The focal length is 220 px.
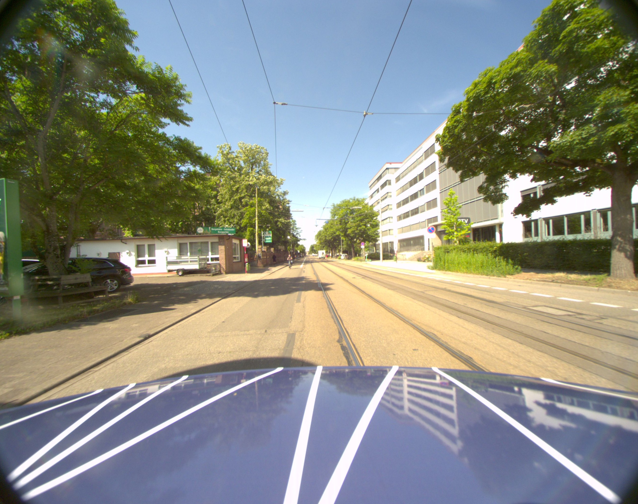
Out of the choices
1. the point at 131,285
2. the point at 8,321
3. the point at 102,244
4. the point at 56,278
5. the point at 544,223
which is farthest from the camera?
the point at 544,223

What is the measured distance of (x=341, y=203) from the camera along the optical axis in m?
46.6

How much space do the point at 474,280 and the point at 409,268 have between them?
8201 mm

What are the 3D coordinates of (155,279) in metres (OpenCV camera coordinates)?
(-12.16, 1.85, 16.55)

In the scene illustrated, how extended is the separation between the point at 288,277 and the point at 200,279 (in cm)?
625

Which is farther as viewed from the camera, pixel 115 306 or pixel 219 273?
pixel 219 273

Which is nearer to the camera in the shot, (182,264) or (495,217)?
(182,264)

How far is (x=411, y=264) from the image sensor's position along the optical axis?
24.6 m

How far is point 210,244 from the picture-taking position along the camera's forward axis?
762 inches

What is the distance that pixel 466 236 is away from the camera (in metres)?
26.4

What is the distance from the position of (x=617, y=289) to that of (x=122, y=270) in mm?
19307

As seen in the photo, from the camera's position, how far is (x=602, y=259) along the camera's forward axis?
10790mm

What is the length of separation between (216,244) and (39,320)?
13.9 metres

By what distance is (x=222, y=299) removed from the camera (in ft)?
29.1

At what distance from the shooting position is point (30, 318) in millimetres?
6146

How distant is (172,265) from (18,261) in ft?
43.8

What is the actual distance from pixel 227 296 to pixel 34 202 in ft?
21.0

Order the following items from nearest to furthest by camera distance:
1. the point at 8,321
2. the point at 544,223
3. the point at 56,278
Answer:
the point at 8,321 < the point at 56,278 < the point at 544,223

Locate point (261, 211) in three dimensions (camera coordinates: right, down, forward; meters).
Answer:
(-8.93, -6.48, 33.96)

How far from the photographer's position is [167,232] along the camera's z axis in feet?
38.4

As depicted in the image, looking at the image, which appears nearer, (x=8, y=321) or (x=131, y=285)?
(x=8, y=321)

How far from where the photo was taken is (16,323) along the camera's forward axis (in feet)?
18.5

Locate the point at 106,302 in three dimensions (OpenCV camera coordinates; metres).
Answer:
(-7.52, 1.67, 7.88)
